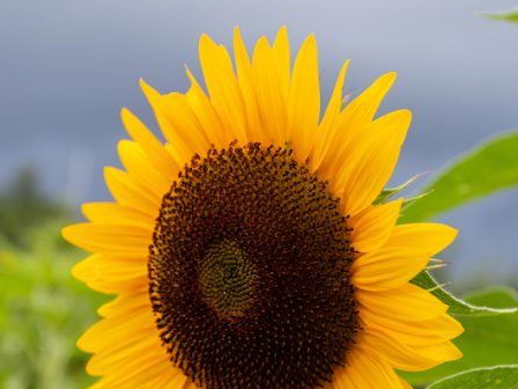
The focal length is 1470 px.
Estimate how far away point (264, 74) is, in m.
0.45
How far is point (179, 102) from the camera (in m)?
0.47
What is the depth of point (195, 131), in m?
0.47
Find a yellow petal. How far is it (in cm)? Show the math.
Position in the image: (304, 101)
Edge pixels: (301, 162), (310, 35)
Apparent size = √((310 - 301)² + (162 - 35)²) = 127 px
Real size ≈ 3.9 cm
Depth = focal length × real size / apparent size = 1470 × 3.9 / 127 = 45.1 cm
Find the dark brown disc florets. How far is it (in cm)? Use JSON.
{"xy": [253, 276], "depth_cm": 46.6}
